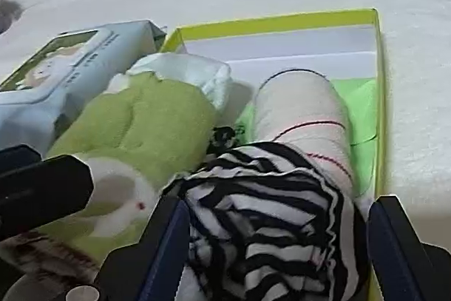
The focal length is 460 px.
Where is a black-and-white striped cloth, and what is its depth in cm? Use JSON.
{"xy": [275, 250], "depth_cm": 14.2}
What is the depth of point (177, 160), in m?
0.185
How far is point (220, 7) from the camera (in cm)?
42.8
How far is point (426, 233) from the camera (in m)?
0.196
